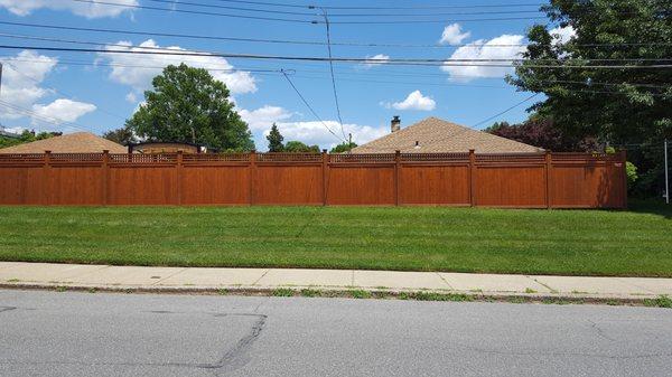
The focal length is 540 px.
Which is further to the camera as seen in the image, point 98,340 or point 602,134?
point 602,134

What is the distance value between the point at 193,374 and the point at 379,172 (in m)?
15.7

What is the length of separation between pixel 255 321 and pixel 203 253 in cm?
579

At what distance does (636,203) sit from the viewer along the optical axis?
72.5 feet

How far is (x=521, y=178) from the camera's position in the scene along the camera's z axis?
19734mm

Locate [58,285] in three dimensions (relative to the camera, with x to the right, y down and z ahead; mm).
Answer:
(-4756, 1672, 9320)

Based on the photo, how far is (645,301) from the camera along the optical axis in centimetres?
864

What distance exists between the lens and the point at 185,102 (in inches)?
2803

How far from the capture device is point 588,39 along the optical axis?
2030cm

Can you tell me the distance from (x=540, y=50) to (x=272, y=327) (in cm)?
1888

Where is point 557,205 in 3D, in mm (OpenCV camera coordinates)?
(7986, 606, 19609)

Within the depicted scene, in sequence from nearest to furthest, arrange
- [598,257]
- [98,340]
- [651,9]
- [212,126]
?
[98,340]
[598,257]
[651,9]
[212,126]

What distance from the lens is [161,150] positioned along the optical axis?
29.9m

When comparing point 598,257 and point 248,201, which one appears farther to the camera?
point 248,201

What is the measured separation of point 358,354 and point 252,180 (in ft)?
50.1

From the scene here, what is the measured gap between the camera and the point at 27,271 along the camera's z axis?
10.6 meters

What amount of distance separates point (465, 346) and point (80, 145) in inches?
1281

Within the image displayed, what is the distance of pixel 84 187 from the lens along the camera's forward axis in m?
20.8

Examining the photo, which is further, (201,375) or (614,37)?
(614,37)

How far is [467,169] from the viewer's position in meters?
19.8

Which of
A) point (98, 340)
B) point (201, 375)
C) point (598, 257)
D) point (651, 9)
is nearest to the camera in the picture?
point (201, 375)

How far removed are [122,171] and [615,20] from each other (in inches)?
741

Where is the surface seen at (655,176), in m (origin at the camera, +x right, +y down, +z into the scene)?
(19.89, -0.77, 33.78)
